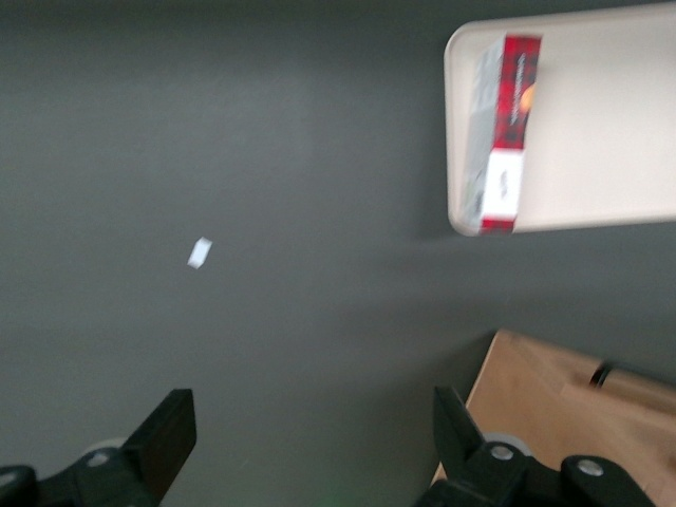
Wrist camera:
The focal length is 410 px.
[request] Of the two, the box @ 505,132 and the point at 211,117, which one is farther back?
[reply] the point at 211,117
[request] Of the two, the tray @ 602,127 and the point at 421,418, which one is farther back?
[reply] the point at 421,418
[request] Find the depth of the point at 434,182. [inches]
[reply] 22.1 inches
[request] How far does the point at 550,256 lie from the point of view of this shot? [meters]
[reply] 0.582 meters
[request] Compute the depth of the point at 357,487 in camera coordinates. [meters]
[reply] 0.671 meters
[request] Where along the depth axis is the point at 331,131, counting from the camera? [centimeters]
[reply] 54.9 centimeters
